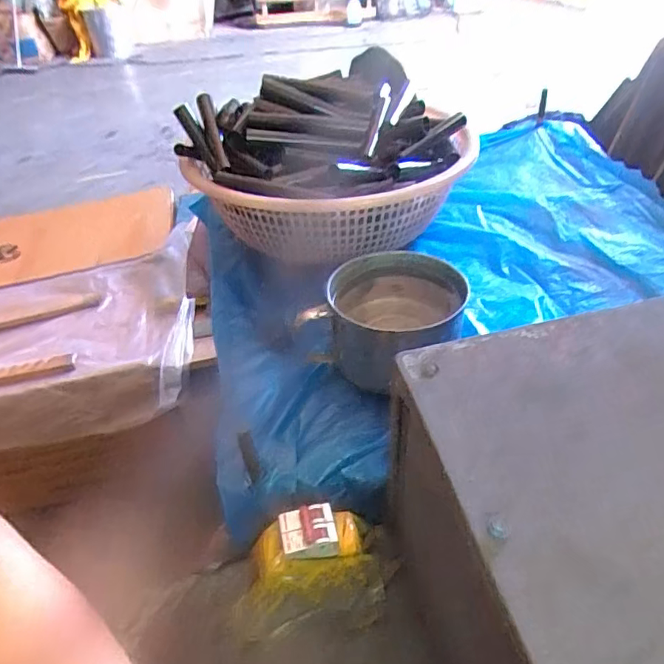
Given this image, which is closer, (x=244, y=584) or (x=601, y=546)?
(x=601, y=546)

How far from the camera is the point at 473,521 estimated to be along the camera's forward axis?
0.876 feet

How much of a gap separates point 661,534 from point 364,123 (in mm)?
596

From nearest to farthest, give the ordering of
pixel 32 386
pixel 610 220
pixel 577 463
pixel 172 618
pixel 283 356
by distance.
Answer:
1. pixel 577 463
2. pixel 172 618
3. pixel 283 356
4. pixel 610 220
5. pixel 32 386

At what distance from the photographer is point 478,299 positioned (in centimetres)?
61.5

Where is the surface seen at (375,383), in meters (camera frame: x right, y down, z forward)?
(0.044, 0.051, 0.531)

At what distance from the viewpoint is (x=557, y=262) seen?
2.194 ft

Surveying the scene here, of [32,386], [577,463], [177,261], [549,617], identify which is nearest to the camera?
[549,617]

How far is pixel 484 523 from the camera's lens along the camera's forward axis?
26.5cm

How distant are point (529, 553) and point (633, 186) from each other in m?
0.737

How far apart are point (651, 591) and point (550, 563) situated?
4.3cm

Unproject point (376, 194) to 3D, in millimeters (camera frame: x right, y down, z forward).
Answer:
(51, -156, 600)

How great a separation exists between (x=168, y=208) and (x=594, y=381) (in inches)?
62.90

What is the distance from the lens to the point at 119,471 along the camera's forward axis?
118.4 centimetres

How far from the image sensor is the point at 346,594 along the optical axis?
45.0 centimetres

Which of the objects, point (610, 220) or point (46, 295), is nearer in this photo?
point (610, 220)

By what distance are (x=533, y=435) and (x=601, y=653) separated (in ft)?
0.360

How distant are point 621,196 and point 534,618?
0.736 m

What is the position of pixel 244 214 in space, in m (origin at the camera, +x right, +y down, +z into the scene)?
(-0.110, -0.148, 0.665)

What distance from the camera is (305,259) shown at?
2.335 feet

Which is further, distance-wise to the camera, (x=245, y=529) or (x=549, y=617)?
(x=245, y=529)

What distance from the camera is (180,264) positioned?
1.351 m

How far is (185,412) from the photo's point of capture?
119.2 cm
